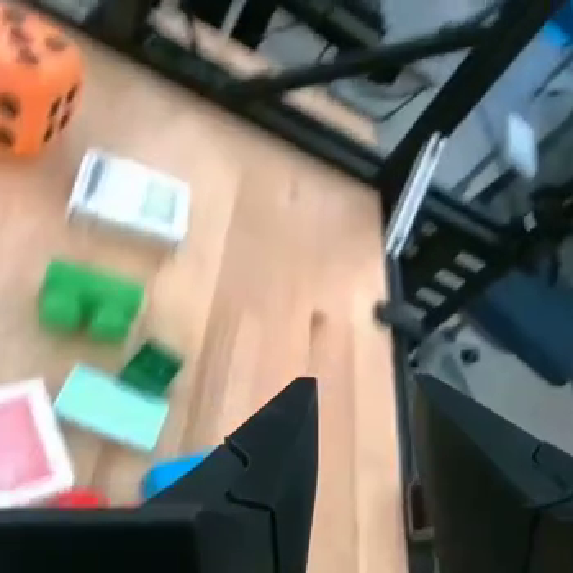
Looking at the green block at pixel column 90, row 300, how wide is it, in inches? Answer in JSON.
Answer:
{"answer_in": 1.6}
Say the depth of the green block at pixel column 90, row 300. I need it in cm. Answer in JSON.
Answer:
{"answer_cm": 35.1}
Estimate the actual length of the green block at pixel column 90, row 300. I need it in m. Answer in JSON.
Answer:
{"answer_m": 0.061}
